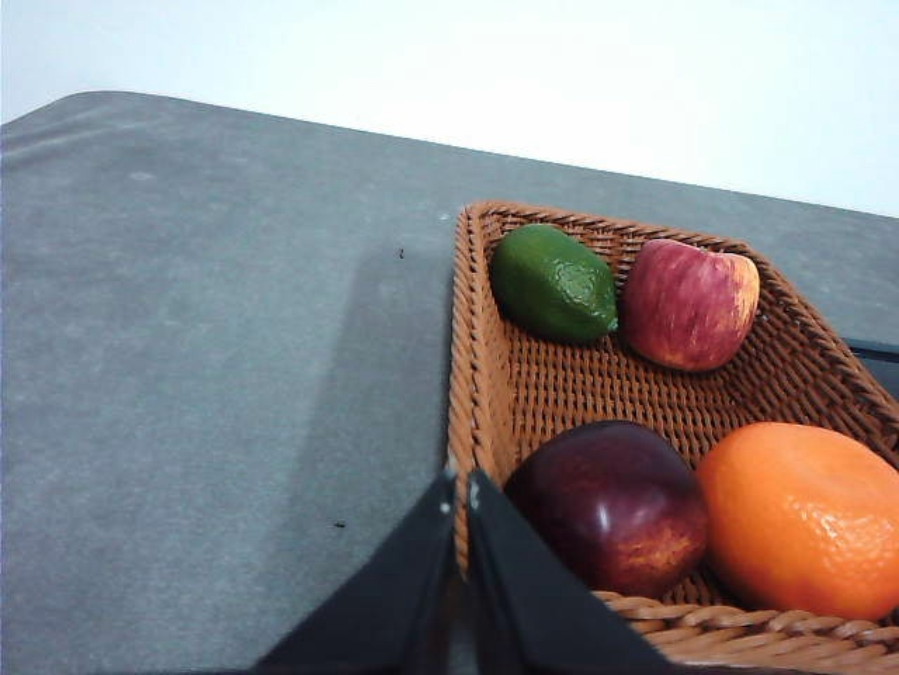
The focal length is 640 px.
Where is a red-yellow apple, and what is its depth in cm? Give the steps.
Location: (688, 296)
Opposite edges: (622, 293), (752, 321)
Apparent size = √((752 − 622)² + (321 − 293)²) = 133 px
Real size ≈ 6.9 cm
Depth = focal length × real size / apparent size = 640 × 6.9 / 133 = 33.2 cm
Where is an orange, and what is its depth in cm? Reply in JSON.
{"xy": [801, 498], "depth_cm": 21.2}
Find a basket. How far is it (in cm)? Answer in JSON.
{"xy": [523, 387], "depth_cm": 33.4}
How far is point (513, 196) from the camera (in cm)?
60.7
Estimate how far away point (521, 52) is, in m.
0.650
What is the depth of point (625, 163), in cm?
72.1
